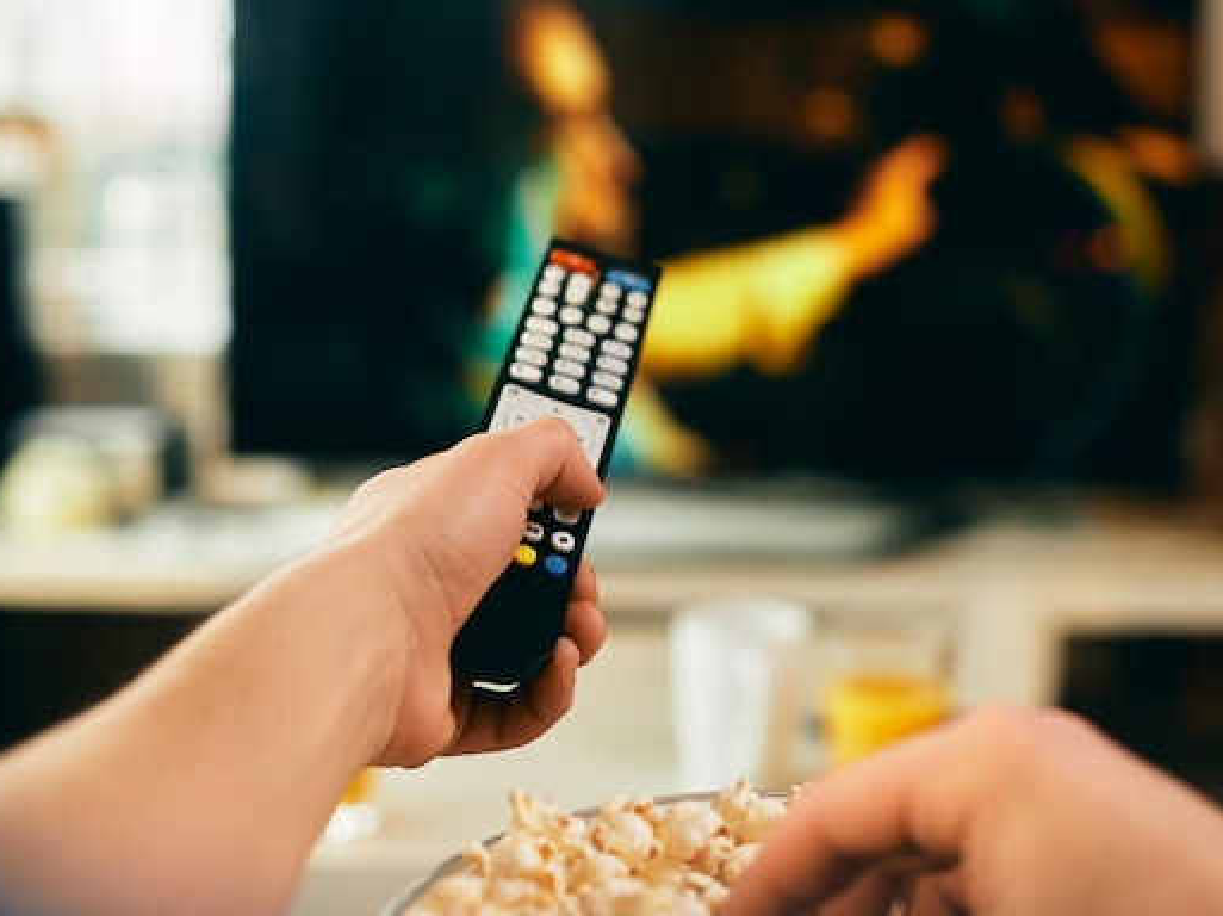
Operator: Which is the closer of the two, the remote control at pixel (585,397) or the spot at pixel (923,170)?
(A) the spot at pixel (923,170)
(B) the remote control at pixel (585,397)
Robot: (B) the remote control at pixel (585,397)
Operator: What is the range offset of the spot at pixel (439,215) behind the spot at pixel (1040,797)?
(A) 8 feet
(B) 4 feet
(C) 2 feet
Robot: (B) 4 feet
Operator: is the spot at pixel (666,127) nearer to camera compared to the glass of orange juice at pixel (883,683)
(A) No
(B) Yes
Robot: (A) No
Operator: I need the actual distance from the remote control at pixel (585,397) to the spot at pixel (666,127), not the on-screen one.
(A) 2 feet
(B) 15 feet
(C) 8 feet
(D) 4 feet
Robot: (D) 4 feet
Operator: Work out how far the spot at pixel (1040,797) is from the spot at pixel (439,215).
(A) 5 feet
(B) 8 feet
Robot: (A) 5 feet
